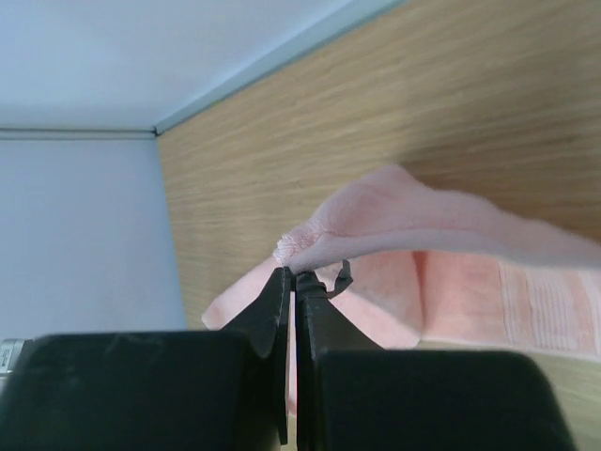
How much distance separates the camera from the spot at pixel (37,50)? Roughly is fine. 16 inches.
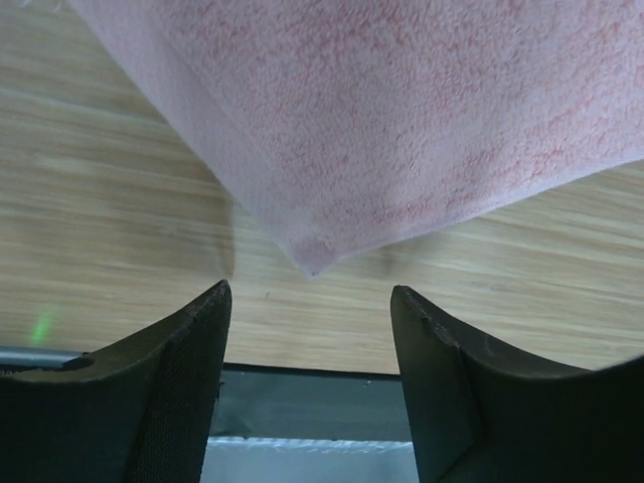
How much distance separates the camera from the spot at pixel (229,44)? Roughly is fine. 3 inches.
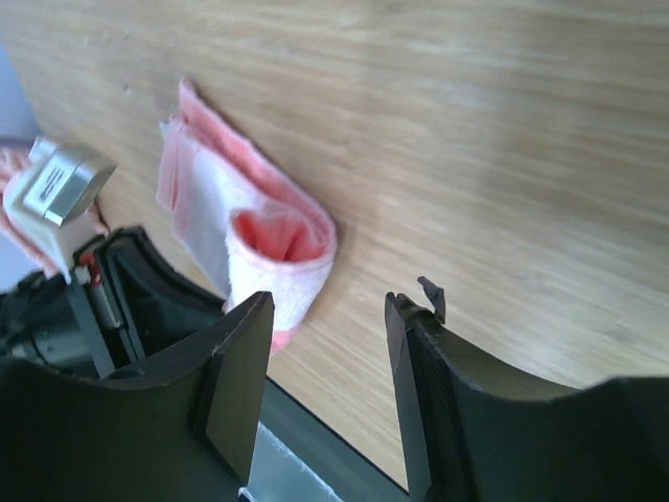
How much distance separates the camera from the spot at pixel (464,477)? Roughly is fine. 3 inches.
